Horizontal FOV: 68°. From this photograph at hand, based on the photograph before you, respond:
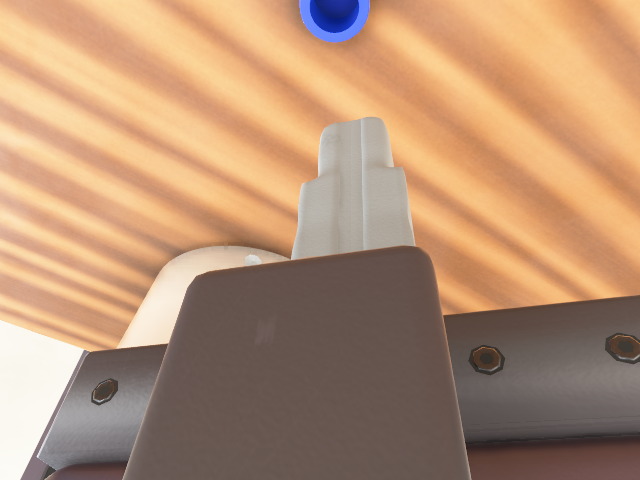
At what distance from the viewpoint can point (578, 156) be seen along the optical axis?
0.822 feet

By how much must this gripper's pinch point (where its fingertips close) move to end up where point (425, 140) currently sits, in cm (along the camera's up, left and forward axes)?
(2.6, -4.3, 9.6)

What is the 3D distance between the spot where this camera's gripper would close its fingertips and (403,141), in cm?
10.6

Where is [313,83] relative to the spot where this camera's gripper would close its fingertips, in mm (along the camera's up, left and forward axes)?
(50, 16, 78)

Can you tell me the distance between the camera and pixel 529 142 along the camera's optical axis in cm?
24.7

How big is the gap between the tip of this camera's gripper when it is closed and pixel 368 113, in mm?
96

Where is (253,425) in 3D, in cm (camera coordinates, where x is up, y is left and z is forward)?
(-1.7, 0.6, 4.3)

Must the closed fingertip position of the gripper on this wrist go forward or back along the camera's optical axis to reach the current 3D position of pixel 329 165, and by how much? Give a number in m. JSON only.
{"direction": "back", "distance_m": 0.025}

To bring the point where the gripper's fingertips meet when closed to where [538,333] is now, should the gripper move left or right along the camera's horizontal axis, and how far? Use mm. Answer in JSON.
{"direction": "right", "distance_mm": 18}

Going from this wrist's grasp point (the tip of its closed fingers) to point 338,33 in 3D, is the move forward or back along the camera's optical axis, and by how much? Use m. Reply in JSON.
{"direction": "forward", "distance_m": 0.042}

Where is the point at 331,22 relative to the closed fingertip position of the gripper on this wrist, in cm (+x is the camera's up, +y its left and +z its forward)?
(6.7, 0.8, 4.9)

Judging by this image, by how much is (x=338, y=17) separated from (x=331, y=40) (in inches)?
0.65

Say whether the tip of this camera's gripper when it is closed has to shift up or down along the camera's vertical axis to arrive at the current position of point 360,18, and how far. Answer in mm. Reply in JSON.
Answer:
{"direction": "up", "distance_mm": 63}

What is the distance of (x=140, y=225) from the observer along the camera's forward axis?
0.317 meters

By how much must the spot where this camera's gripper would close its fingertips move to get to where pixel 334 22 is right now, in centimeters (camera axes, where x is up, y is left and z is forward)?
(6.7, 0.7, 5.0)

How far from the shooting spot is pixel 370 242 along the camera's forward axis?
103 mm

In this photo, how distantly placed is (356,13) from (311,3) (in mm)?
19

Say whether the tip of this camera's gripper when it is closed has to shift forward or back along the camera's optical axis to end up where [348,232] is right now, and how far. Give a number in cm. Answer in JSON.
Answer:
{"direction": "back", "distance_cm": 4.7}

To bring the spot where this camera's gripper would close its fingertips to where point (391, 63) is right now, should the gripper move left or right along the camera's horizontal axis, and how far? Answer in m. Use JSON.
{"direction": "right", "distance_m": 0.021}

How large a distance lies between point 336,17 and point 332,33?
16mm
